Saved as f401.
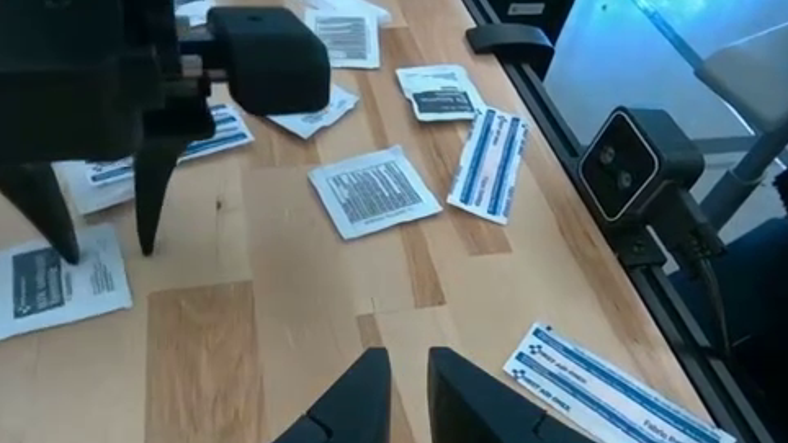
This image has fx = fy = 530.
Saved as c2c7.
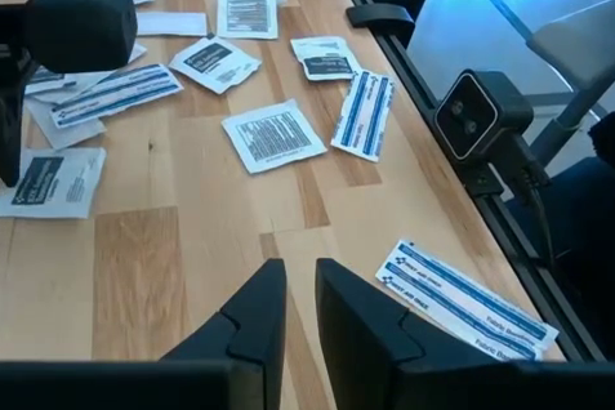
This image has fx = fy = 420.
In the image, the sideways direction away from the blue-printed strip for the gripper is left.
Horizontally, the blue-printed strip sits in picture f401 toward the right.
